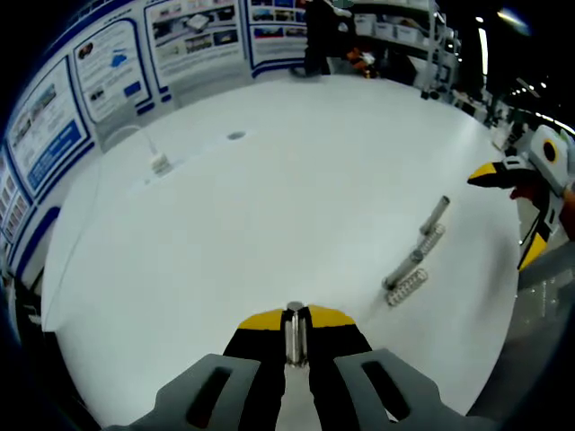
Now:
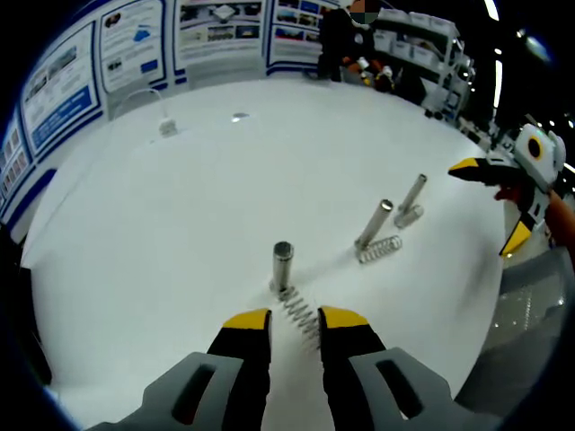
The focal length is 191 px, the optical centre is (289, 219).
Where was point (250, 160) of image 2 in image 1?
[256, 195]
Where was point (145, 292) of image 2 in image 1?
[182, 362]
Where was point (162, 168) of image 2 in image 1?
[162, 216]
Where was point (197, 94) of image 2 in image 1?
[184, 112]
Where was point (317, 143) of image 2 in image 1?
[324, 159]
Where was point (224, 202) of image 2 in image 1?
[239, 256]
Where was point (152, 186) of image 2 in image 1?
[157, 240]
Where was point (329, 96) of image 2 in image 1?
[323, 94]
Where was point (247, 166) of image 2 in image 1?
[255, 204]
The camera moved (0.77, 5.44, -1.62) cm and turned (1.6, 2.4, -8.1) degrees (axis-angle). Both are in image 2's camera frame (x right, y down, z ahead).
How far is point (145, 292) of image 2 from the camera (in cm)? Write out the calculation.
Same point in image 1: (182, 362)
Lens distortion: too large to triangulate
Estimated depth ≈ 12.7 cm
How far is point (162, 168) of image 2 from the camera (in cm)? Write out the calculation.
Same point in image 1: (162, 216)
Lens distortion: too large to triangulate
Estimated depth ≈ 24.1 cm
